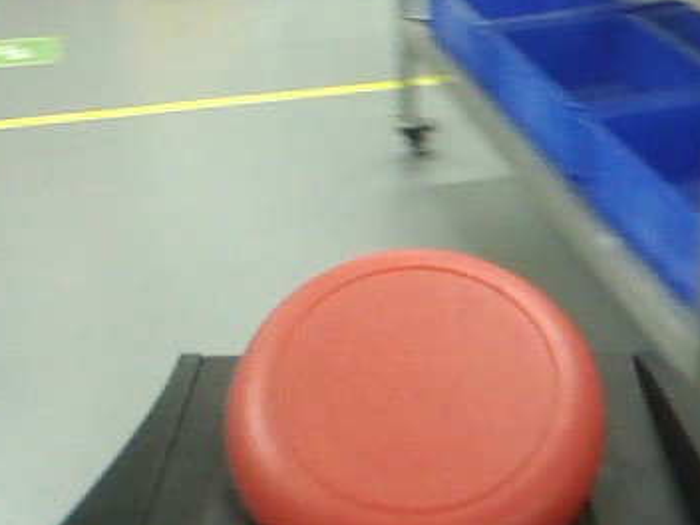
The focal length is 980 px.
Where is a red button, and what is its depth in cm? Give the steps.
Location: (416, 414)
Endpoints: (227, 424), (603, 424)
Size in the image = 603 - 227 = 376 px
Physical size ≈ 3.6 cm
Depth = focal length · physical size / size in the image = 980 · 3.6 / 376 = 9.4 cm
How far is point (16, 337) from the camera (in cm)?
190.6
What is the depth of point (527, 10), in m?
2.468
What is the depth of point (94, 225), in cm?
228.6
